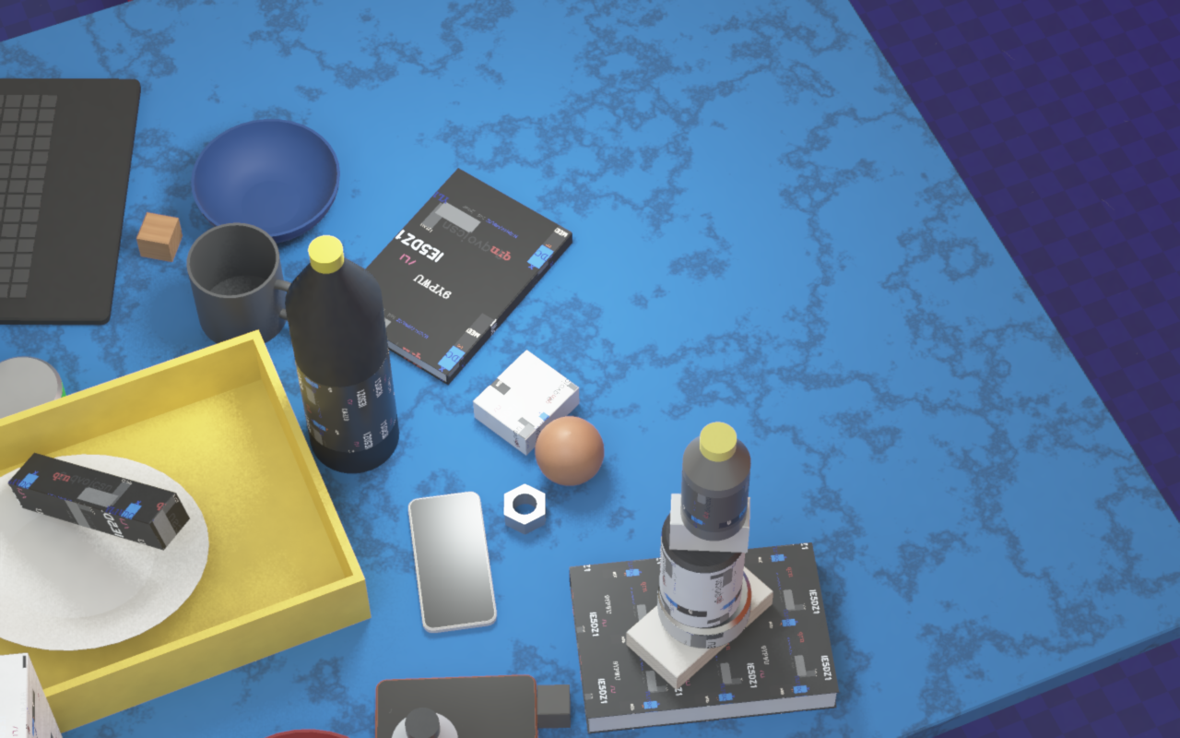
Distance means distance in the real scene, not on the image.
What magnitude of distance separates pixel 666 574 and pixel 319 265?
1.340 ft

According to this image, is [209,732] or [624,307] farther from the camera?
[624,307]

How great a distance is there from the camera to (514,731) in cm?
237.0

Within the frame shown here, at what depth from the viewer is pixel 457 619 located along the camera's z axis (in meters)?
2.433

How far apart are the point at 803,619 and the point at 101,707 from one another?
648mm

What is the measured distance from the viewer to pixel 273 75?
280.7cm

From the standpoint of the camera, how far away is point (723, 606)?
230.3 centimetres

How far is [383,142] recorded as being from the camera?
9.038ft

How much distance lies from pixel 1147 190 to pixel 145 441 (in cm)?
169.7

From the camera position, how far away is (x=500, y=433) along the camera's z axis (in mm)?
2547

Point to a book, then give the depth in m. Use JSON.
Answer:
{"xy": [461, 272], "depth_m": 2.639}

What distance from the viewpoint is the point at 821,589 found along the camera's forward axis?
245.7 centimetres

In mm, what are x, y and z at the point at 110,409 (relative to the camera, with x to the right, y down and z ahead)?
(-466, 39, 2525)

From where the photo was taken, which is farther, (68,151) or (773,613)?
(68,151)

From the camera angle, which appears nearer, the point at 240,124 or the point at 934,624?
the point at 934,624

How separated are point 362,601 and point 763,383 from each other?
1.529 ft

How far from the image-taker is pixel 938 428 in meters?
2.554

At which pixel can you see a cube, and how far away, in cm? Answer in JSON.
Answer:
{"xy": [159, 237], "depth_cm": 264.6}

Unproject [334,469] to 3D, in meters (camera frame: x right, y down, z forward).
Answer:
(-0.249, 0.097, 2.531)
